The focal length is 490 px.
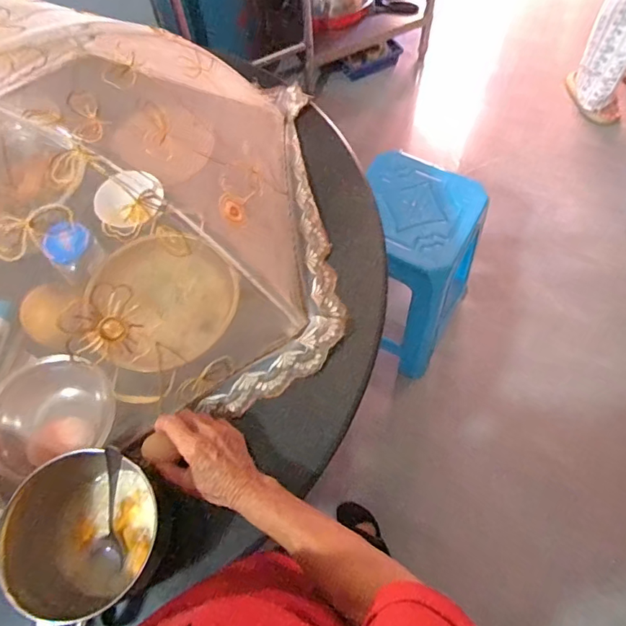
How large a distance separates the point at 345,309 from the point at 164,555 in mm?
356

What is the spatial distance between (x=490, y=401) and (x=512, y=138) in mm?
1064

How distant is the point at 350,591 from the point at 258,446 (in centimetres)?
20.5

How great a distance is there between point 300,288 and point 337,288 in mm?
52

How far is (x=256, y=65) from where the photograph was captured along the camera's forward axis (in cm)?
166.8

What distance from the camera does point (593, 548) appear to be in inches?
45.26

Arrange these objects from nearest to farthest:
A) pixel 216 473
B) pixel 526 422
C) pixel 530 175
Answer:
pixel 216 473
pixel 526 422
pixel 530 175

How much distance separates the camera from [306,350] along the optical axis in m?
0.617

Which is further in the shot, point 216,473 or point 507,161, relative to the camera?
point 507,161

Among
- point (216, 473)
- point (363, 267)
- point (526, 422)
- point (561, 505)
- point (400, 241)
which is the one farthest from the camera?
point (526, 422)

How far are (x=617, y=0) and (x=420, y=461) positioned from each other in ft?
4.870

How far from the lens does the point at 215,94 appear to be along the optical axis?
0.629 meters

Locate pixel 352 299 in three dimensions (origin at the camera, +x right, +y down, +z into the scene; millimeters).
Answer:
(52, -18, 655)

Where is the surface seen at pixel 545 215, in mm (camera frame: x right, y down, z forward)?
(793, -333, 1681)

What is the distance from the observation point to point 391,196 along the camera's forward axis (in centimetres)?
110.1

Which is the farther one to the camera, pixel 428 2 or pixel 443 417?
pixel 428 2

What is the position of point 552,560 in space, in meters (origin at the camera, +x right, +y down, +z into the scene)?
(0.563, 0.581, 1.156)

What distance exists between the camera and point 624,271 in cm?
151.4

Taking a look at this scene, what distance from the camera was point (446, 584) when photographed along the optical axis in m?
1.167

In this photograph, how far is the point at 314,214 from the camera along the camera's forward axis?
702 mm

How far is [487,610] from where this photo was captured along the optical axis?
112.6 centimetres

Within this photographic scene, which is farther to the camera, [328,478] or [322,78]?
[322,78]

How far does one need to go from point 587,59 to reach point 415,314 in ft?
4.034
